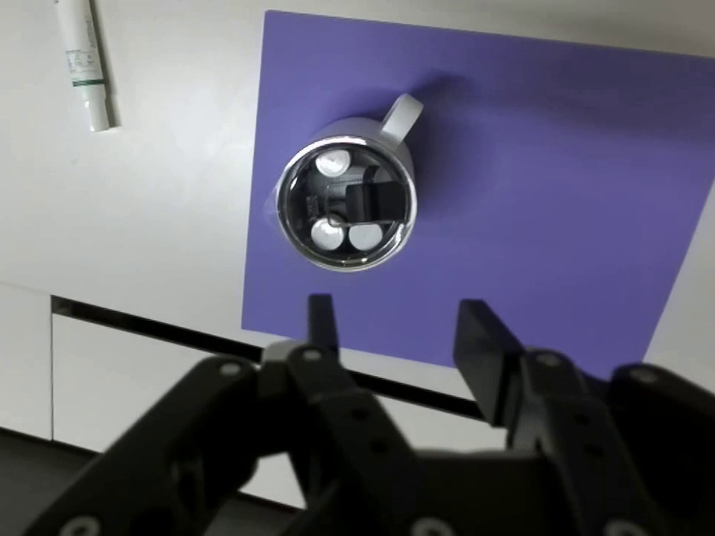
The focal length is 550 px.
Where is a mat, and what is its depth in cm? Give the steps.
Pixel: (549, 223)
Edge pixels: (252, 176), (696, 225)
Span in pixels = sqrt((696 - 252)^2 + (225 - 176)^2) = 447 px
Actual span: about 32.8 cm
Distance = focal length * actual span / span in pixels = 550 * 32.8 / 447 = 40.4 cm
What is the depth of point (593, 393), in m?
0.12
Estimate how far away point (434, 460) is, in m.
0.10
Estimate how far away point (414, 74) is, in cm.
38.8
